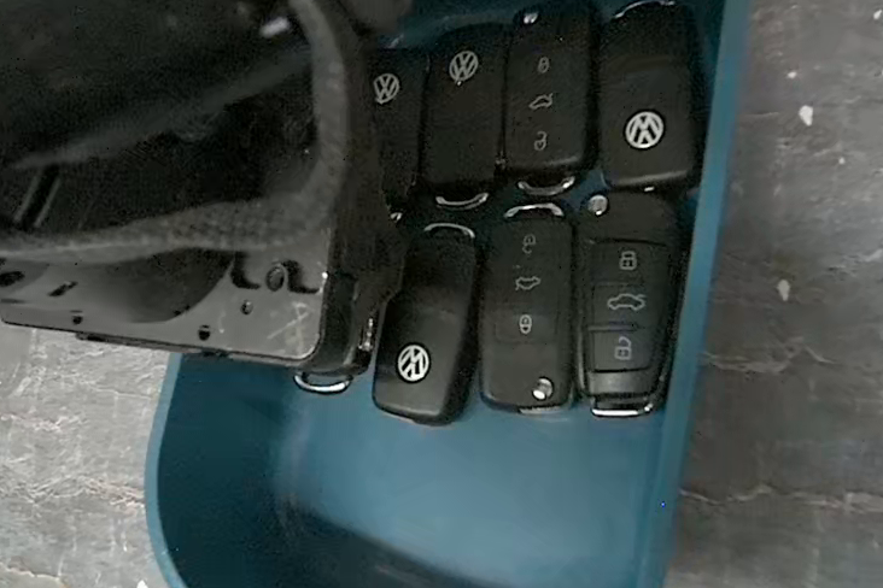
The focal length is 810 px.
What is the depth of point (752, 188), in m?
0.273
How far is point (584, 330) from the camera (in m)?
0.264
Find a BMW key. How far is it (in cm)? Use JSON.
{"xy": [527, 272], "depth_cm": 27.8}
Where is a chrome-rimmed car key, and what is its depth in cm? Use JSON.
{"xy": [632, 242], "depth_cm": 26.1}
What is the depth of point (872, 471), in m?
0.239
